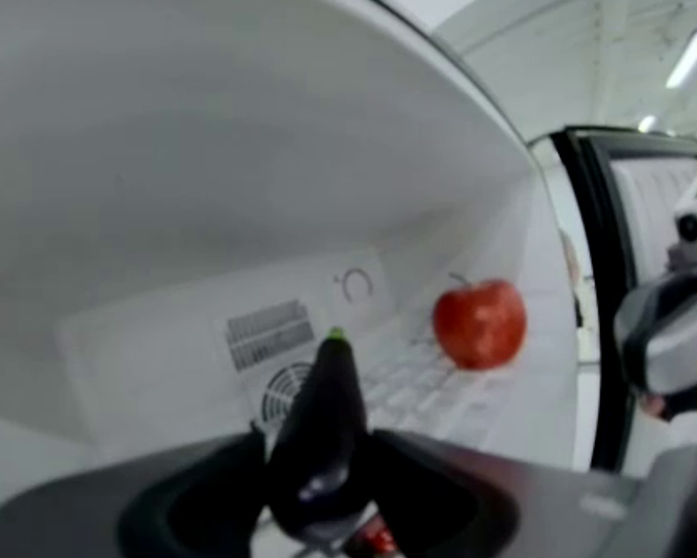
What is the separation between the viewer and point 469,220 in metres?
0.247

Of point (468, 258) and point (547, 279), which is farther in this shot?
point (468, 258)

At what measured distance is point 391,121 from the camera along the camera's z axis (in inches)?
3.14

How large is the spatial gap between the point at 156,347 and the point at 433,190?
237 millimetres

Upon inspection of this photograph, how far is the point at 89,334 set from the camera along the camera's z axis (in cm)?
12.5

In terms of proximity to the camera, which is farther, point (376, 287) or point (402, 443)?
point (376, 287)

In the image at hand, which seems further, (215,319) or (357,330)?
(357,330)

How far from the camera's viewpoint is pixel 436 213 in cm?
26.4

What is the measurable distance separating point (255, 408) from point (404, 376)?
0.145 m

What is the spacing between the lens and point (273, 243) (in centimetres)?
17.5

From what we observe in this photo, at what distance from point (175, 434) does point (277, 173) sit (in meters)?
0.205

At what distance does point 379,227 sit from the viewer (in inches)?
9.74

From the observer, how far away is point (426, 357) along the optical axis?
10.32 inches

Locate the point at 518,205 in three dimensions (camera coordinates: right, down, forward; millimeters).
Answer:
(155, -69, 212)

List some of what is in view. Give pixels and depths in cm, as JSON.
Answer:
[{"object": "sticker", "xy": [270, 335], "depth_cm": 22.4}, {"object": "eggplant", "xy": [320, 428], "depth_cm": 8.8}]

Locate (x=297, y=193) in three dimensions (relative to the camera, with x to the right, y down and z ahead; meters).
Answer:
(-0.023, -0.039, 0.112)

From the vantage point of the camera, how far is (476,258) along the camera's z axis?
0.822 ft

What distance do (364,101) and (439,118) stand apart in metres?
0.035
